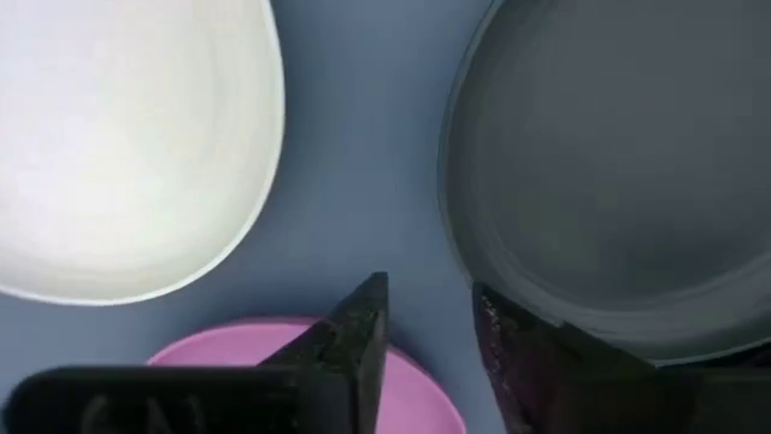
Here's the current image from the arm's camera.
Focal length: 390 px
* **jaw tip to the white plate @ (142, 78) distance:** 14 cm
